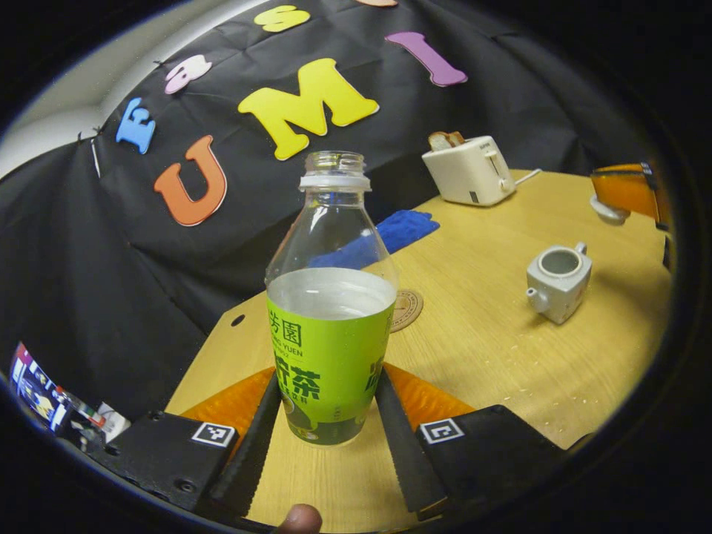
Prompt: Work out how far the spot at pixel (x=426, y=353) is from the camera's viewpoint. Answer in inches. Use a full sentence.
Response: The camera sees the spot at pixel (x=426, y=353) at a depth of 8.9 in.

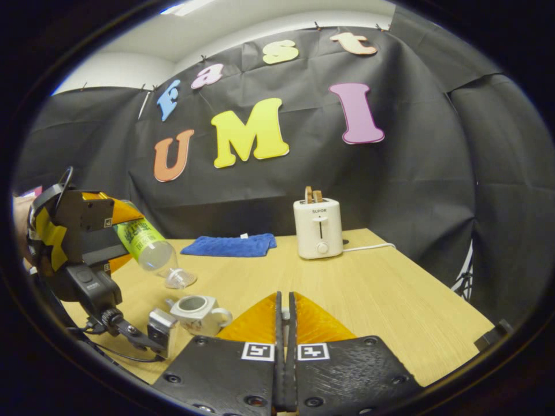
Prompt: Work out how far the spot at pixel (x=310, y=152) is from the camera's viewpoint. Answer in inches. Use a full sentence.
Response: The camera sees the spot at pixel (x=310, y=152) at a depth of 25.4 in.

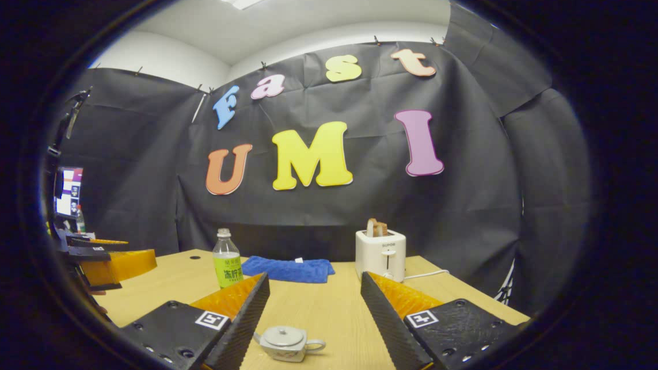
Prompt: Work out how far the spot at pixel (x=378, y=160) is from the camera's viewpoint. Answer in inches. Use a full sentence.
Response: The camera sees the spot at pixel (x=378, y=160) at a depth of 27.1 in.

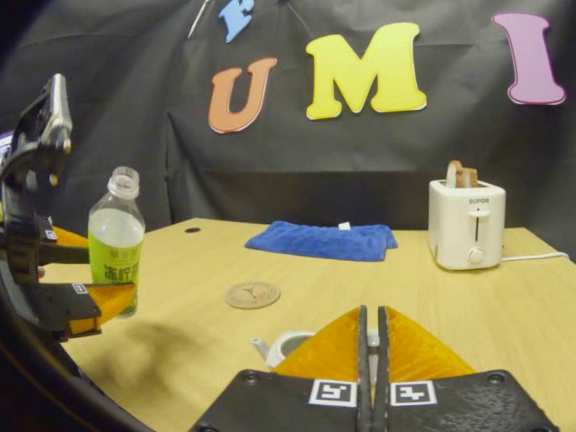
Prompt: Work out how far the spot at pixel (x=361, y=78) is from the camera's viewpoint. Answer in inches. Use a full sentence.
Response: The camera sees the spot at pixel (x=361, y=78) at a depth of 24.6 in.

